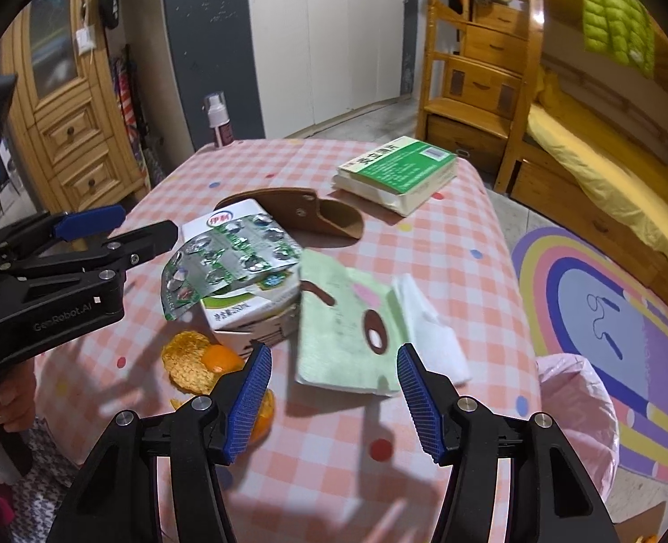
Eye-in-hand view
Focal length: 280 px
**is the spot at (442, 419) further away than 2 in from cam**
yes

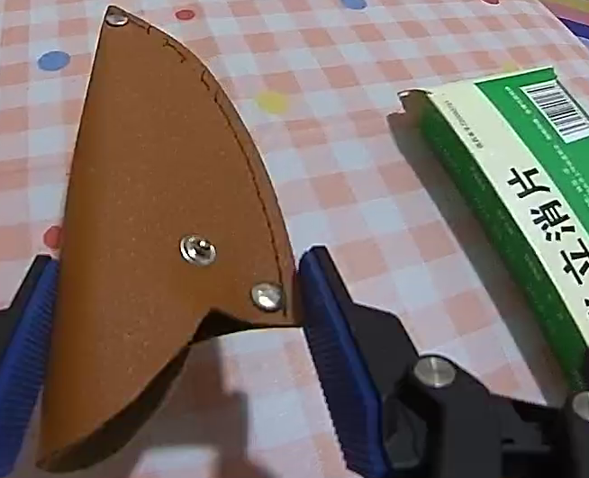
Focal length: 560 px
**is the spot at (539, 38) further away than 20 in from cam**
no

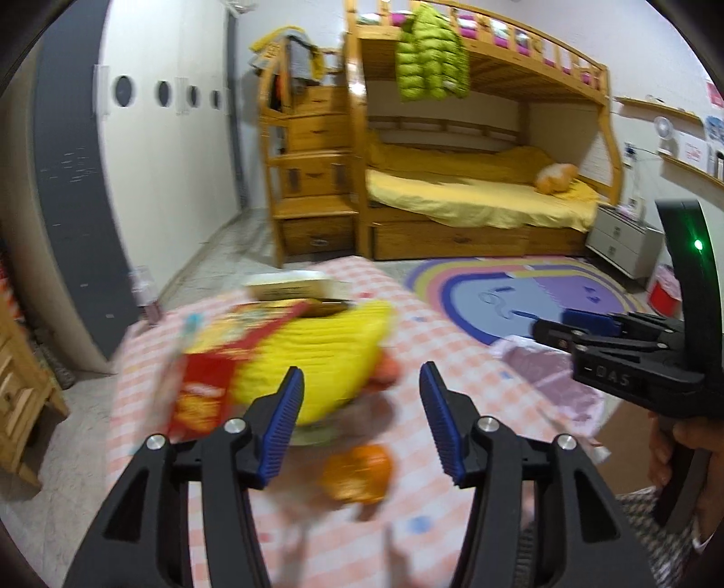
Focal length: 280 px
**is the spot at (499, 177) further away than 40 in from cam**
yes

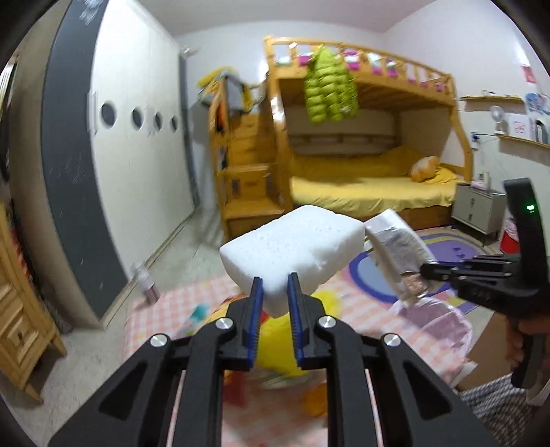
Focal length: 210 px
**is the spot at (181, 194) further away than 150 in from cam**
no

